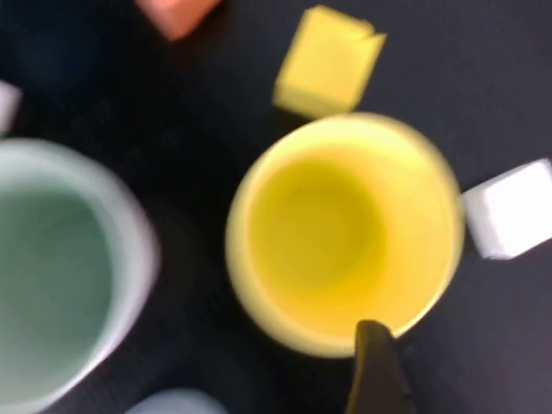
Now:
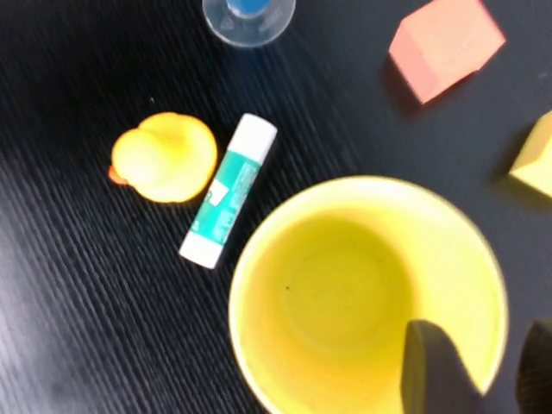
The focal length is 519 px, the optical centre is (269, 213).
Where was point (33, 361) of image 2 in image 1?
out of view
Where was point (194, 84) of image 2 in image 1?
out of view
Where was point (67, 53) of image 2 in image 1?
out of view
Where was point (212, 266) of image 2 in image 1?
out of view
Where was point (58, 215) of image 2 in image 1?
out of view
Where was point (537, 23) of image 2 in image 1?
out of view
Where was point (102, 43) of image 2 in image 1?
out of view
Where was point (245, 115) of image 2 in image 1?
out of view
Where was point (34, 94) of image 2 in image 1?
out of view
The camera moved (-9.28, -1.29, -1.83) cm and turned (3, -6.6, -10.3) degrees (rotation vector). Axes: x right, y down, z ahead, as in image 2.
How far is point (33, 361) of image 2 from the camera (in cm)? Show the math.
In image 1: out of view, so can't triangulate
Estimated depth ≈ 28.7 cm
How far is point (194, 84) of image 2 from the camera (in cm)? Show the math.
In image 1: out of view, so can't triangulate
Estimated depth ≈ 29.5 cm
